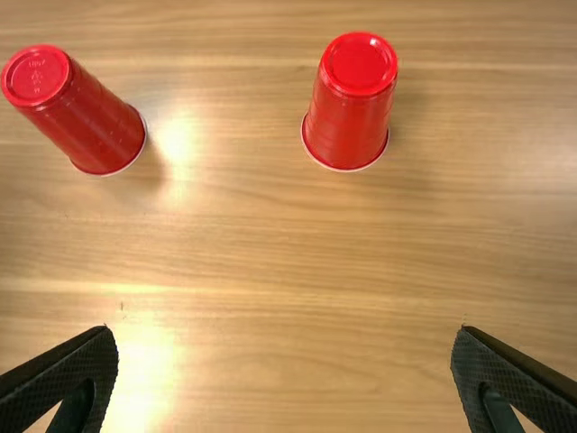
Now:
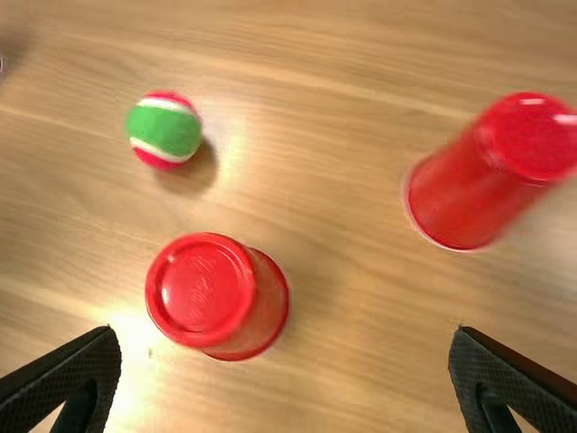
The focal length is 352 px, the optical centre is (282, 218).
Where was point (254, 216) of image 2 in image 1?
[184, 181]
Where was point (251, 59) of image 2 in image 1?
[157, 53]
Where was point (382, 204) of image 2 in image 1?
[285, 148]
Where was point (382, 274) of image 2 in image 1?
[294, 203]
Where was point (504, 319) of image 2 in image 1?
[394, 216]
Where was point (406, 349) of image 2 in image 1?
[322, 255]
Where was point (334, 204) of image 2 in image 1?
[247, 157]
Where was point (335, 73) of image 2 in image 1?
[230, 50]
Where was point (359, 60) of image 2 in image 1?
[247, 35]
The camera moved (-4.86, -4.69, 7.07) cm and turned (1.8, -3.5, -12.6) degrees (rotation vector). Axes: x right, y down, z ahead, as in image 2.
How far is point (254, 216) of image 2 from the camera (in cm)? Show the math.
Match in image 1: (184, 181)
Lens distortion: small
Without the rotation = (184, 181) rotated by (-1.8, 3.5, 12.6) degrees = (216, 175)
Parallax in y = 175 - 216 = -41 px
Pixels from centre = 175 - 218 = -43 px
Depth = (focal length * move down - pixels from centre * move ahead) / parallax = (352 * (-4.69) - (-43) * 7.07) / (-41) = (-1650.88 - (-304.01)) / (-41) = -1346.87 / (-41) = 32.9 cm
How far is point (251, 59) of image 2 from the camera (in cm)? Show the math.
Match in image 1: (157, 53)
Lens distortion: small
Without the rotation = (157, 53) rotated by (-1.8, 3.5, 12.6) degrees = (218, 49)
Parallax in x = 218 - 251 = -33 px
Pixels from centre = 218 - 282 = -64 px
Depth = (focal length * move right - pixels from centre * move ahead) / parallax = (352 * (-4.86) - (-64) * 7.07) / (-33) = (-1710.72 - (-452.48)) / (-33) = -1258.24 / (-33) = 38.1 cm
